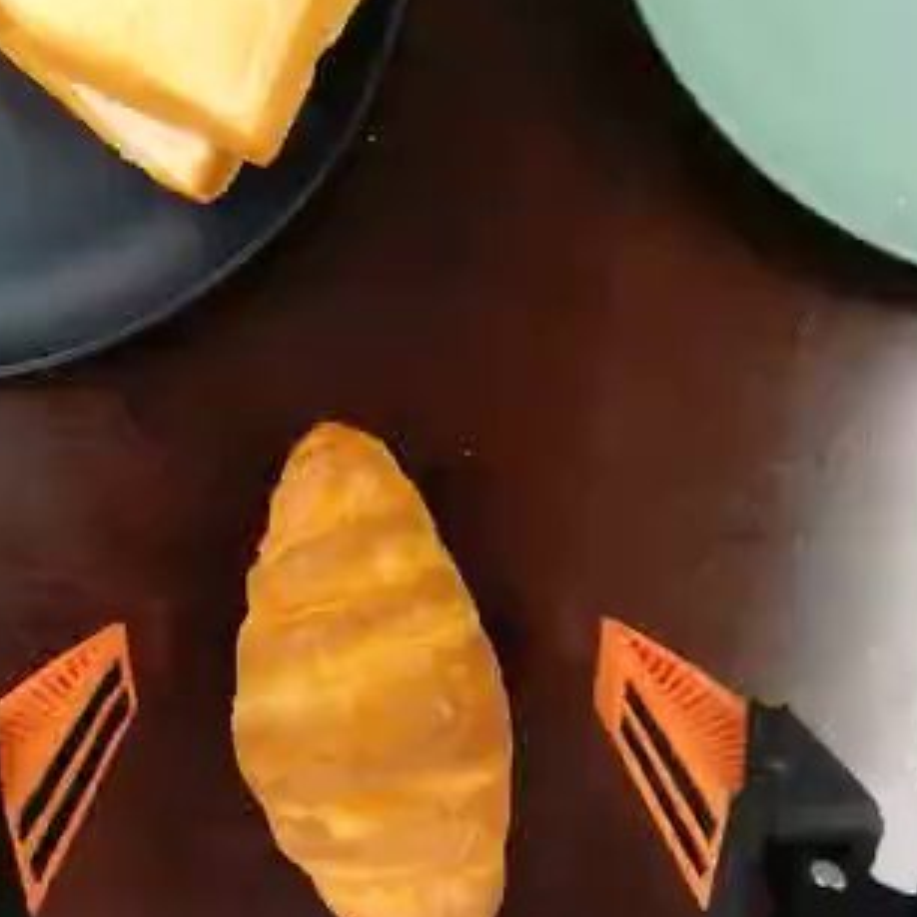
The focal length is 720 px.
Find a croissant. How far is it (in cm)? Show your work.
Position in the image: (373, 708)
Opposite edges: (235, 704), (504, 704)
Size in the image = 504 - 235 = 269 px
True size ≈ 6.4 cm
Depth = focal length × true size / size in the image = 720 × 6.4 / 269 = 17.1 cm
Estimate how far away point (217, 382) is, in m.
0.20
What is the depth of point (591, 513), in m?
0.20
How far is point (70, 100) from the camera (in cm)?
18.0
